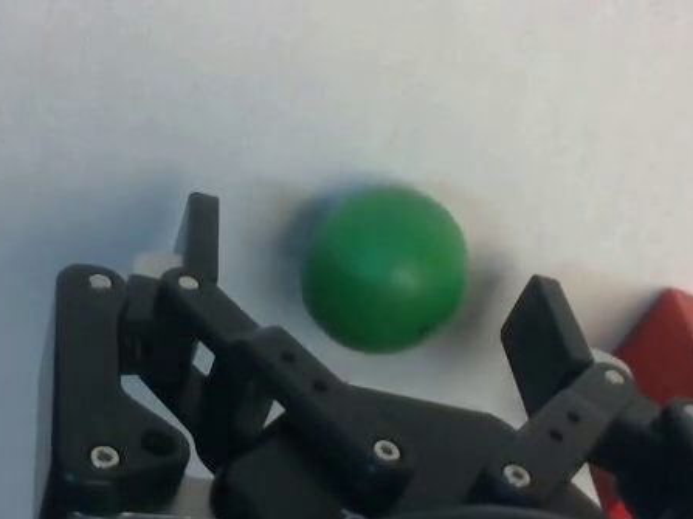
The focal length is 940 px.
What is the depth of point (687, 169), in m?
0.248
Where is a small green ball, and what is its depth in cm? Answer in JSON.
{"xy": [386, 267], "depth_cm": 22.7}
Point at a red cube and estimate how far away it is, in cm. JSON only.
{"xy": [687, 349], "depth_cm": 25.2}
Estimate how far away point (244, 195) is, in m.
0.261
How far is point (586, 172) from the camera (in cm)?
25.0
